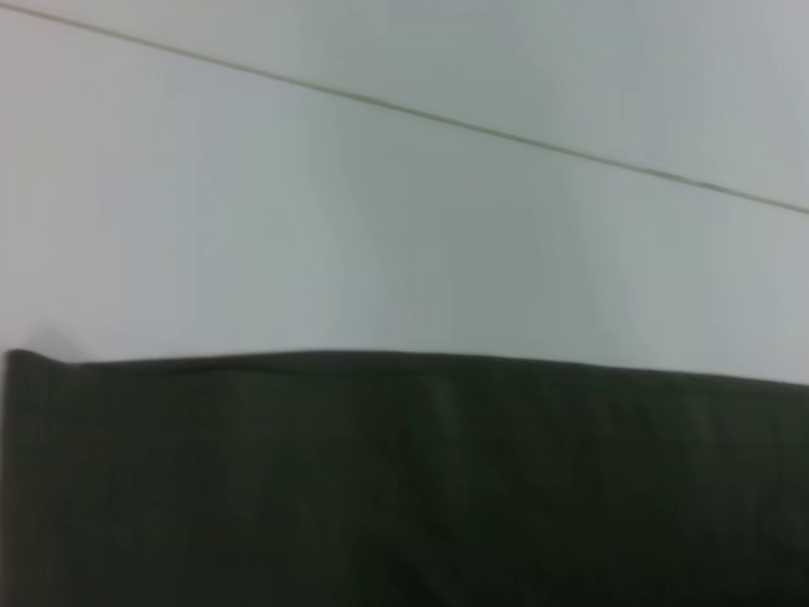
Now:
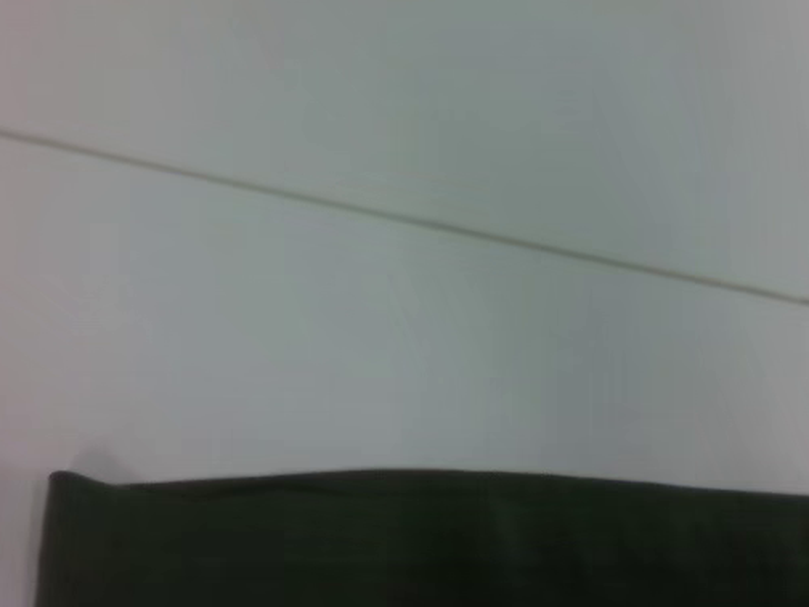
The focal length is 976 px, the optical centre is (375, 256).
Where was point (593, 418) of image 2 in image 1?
[515, 288]
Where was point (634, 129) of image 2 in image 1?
[563, 14]
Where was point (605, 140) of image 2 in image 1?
[535, 24]
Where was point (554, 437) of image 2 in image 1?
[479, 305]
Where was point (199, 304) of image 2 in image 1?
[138, 167]
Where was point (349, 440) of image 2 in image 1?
[286, 303]
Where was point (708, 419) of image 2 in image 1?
[620, 292]
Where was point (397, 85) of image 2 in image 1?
out of view
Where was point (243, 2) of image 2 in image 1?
out of view
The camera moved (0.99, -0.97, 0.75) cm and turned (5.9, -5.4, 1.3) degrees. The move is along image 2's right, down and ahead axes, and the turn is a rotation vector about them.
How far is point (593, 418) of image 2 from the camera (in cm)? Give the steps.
Same point in image 1: (515, 288)
Lens distortion: small
Corrected for the turn = (515, 288) rotated by (-5.9, 5.4, -1.3) degrees = (614, 387)
Disparity in y = 387 - 418 = -31 px
Pixels from centre = 387 - 256 = 131 px
Depth = (focal length × move down - pixels from centre × move ahead) / disparity = (976 × (-0.97) - 131 × 0.75) / (-31) = (-946.72 - 98.25) / (-31) = -1044.97 / (-31) = 33.7 cm
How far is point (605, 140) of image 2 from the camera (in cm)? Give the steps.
Same point in image 1: (535, 24)
Lens distortion: small
Corrected for the turn = (535, 24) rotated by (-5.9, 5.4, -1.3) degrees = (623, 120)
Disparity in y = 120 - 140 = -20 px
Pixels from centre = 120 - 256 = -136 px
Depth = (focal length × move down - pixels from centre × move ahead) / disparity = (976 × (-0.97) - (-136) × 0.75) / (-20) = (-946.72 - (-102)) / (-20) = -844.72 / (-20) = 42.2 cm
